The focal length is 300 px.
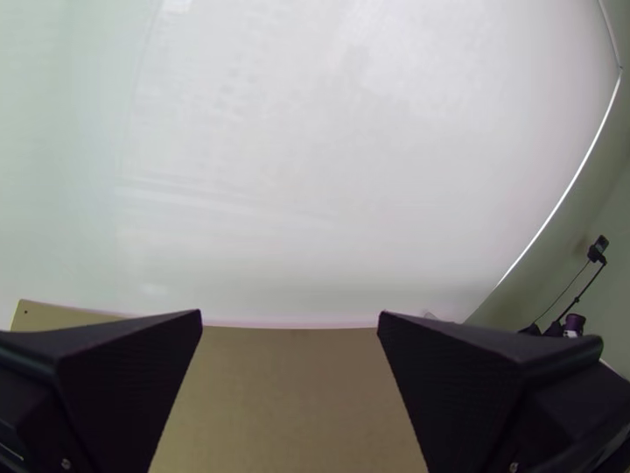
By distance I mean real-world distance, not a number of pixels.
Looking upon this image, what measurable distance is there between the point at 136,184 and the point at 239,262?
0.225 m

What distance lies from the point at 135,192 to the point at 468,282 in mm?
947

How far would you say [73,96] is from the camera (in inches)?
9.78

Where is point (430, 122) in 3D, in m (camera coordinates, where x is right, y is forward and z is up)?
(0.198, 0.462, 0.193)

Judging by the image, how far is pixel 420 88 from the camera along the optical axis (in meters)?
0.415

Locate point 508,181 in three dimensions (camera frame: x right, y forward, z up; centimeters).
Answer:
(49.8, 65.1, 14.0)

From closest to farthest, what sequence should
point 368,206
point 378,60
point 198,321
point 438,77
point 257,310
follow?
point 198,321 → point 378,60 → point 438,77 → point 368,206 → point 257,310

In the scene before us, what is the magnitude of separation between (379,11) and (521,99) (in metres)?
0.397

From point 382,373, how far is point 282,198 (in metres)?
0.469

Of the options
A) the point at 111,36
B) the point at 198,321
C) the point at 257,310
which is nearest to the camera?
the point at 198,321

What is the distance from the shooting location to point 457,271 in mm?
816

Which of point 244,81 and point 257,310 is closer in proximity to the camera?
point 244,81

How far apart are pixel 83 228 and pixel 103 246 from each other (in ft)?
0.155

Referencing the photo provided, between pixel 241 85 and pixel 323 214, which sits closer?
pixel 241 85

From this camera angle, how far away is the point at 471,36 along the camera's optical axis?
1.212 ft

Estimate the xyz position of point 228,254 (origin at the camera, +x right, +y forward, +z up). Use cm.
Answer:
(-14.4, 49.6, -3.0)

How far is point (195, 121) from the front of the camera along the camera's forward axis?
1.114 feet

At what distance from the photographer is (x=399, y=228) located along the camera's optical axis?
0.601 meters

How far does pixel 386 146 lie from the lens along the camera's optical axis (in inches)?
18.34

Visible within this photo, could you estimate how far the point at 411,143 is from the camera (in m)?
0.478

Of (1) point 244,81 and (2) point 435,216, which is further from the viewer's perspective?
(2) point 435,216

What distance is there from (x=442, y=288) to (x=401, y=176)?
1.562 feet

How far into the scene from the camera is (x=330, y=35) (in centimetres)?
32.3
